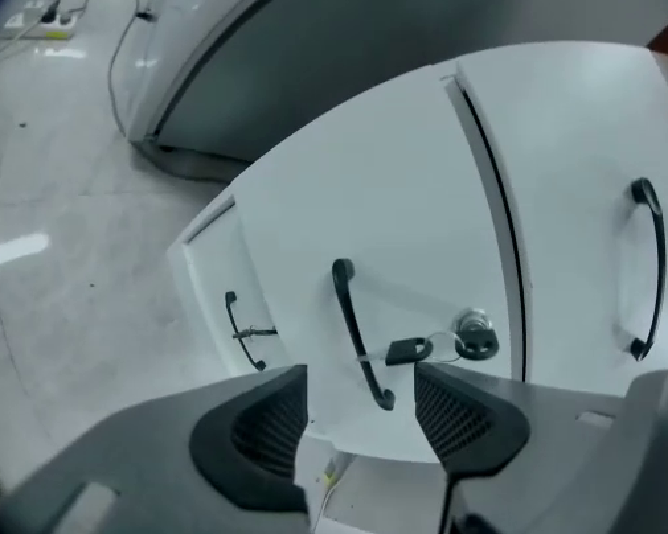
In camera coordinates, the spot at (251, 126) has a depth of 383 mm.
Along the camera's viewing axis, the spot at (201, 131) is 337 mm out.
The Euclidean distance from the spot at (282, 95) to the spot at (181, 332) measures 478 mm.
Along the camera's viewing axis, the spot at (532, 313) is 72 mm out.
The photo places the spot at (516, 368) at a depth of 82 mm.
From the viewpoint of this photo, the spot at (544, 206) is 61 mm away.
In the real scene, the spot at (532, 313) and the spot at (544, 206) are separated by 55 mm, point to point.
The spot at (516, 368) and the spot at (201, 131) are 574 mm apart.
